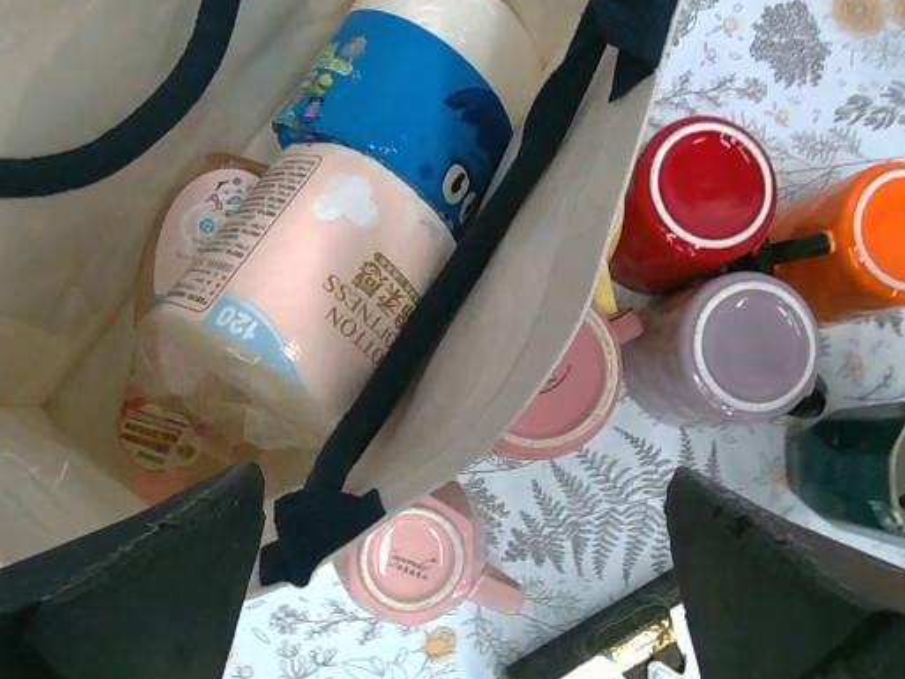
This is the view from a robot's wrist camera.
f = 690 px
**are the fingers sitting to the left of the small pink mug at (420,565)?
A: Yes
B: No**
B

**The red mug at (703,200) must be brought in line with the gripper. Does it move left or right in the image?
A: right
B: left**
B

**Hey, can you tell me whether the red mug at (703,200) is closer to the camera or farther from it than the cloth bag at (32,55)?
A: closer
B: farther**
B

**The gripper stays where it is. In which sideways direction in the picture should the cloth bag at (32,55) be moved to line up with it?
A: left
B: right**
B

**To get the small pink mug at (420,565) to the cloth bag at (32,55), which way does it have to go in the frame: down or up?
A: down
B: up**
B

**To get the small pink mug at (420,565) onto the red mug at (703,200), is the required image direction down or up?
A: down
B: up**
B

